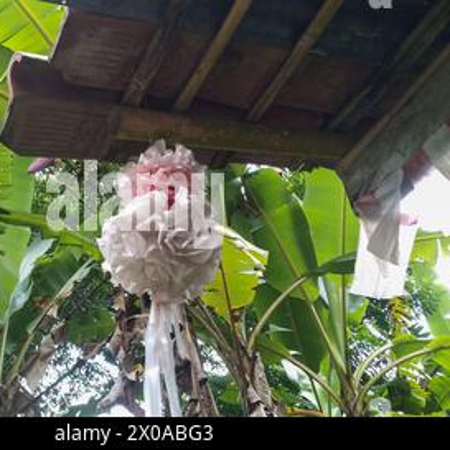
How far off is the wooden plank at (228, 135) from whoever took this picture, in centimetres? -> 261.4 centimetres
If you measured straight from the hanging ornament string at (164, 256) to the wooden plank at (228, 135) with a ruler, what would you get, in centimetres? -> 40.9 centimetres
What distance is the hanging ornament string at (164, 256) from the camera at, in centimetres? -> 236.4 centimetres
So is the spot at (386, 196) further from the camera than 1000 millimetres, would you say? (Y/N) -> Y
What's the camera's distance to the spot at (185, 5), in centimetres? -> 234.7 centimetres
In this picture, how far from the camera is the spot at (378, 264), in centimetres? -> 282.9 centimetres
